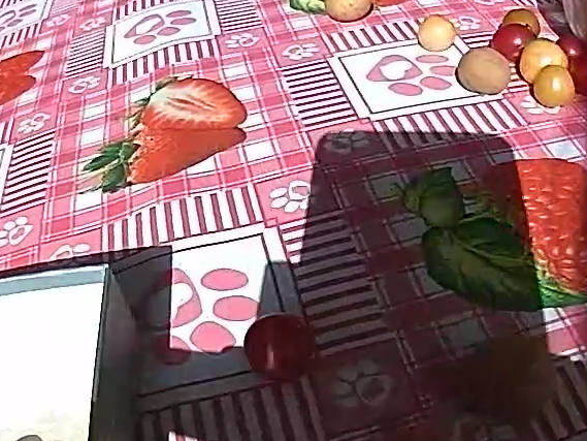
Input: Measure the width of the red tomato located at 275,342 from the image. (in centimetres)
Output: 2.1
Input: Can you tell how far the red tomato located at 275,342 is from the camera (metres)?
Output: 0.188
